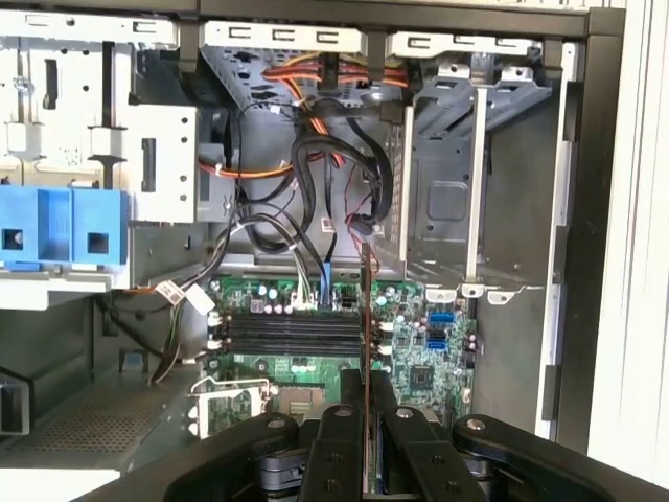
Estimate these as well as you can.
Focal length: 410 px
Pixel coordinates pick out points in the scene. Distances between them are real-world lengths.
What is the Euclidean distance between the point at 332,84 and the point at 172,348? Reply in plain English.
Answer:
Straight-line distance, the point at 332,84 to the point at 172,348: 26.9 centimeters.
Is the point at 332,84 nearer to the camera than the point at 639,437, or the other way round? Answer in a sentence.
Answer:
Measured from the camera, the closer of the point at 639,437 and the point at 332,84 is the point at 332,84.
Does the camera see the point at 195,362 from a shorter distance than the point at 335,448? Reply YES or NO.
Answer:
NO
